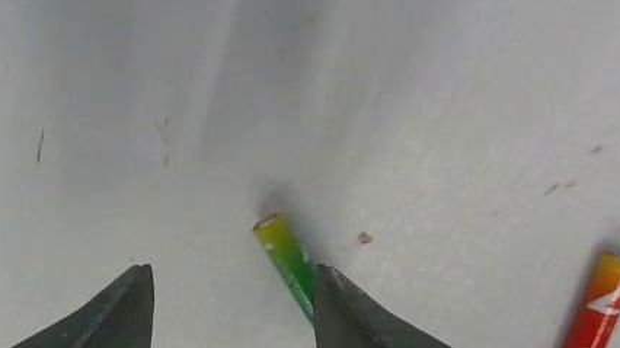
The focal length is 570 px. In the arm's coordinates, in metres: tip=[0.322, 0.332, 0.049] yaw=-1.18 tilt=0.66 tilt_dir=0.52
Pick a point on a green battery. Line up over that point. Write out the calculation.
Green battery: at (274, 230)
Going straight down, the gripper lands at: (243, 241)
Gap right in the image ≈ 0.010 m
Gap up in the image ≈ 0.004 m
Image right, in the arm's axes = (cos(yaw), sin(yaw)) = (cos(-1.18), sin(-1.18)) = (0.381, -0.925)
Image up, in the arm's axes = (-sin(yaw), cos(yaw)) = (0.925, 0.381)
Move = gap right × image right + gap up × image up = 0.010 × (0.381, -0.925) + 0.004 × (0.925, 0.381) = (0.008, -0.008) m
Goal = tip + move = (0.322, 0.332) + (0.008, -0.008) = (0.330, 0.324) m
Distance to move = √(0.008² + (-0.008)²) = 0.011 m
Lined up already (within 0.02 m)? 0.011 < 0.02, so yes
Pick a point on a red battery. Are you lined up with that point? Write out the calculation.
Red battery: at (613, 280)
Going straight down, the gripper lands at: (243, 241)
Gap right in the image ≈ 0.110 m
Gap up in the image ≈ -0.009 m
Image right, in the arm's axes = (cos(yaw), sin(yaw)) = (cos(-1.18), sin(-1.18)) = (0.381, -0.925)
Image up, in the arm's axes = (-sin(yaw), cos(yaw)) = (0.925, 0.381)
Move = gap right × image right + gap up × image up = 0.110 × (0.381, -0.925) + (-0.009) × (0.925, 0.381) = (0.034, -0.105) m
Goal = tip + move = (0.322, 0.332) + (0.034, -0.105) = (0.356, 0.227) m
Distance to move = √(0.034² + (-0.105)²) = 0.110 m
Lined up (within 0.02 m)? 0.110 ≥ 0.02, so no
